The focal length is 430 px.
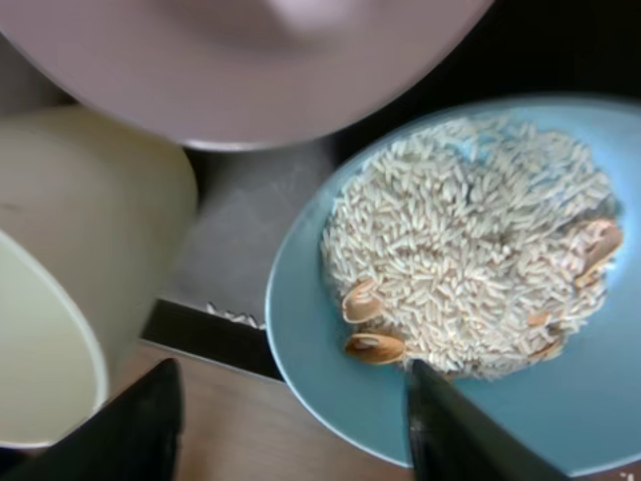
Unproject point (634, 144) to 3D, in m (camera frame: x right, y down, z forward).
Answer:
(0.086, -0.026, 0.124)

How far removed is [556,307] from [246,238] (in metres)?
0.12

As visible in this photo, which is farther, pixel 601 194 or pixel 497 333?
pixel 497 333

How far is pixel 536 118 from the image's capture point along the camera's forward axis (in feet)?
0.43

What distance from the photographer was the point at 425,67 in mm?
84

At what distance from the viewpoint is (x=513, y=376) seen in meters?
0.17

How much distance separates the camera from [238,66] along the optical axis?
11.9 cm

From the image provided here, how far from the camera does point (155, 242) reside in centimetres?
11.5

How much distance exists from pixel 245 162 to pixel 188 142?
0.175ft

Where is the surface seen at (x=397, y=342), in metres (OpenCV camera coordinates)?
(0.028, 0.037, 0.161)

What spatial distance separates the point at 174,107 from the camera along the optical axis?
0.334 feet

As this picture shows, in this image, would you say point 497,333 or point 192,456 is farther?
point 192,456

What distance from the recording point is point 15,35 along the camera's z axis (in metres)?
0.09

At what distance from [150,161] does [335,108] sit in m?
0.06

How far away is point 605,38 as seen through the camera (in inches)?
4.73

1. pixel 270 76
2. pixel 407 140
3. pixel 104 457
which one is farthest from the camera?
pixel 407 140

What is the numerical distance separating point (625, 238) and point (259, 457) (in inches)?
7.84
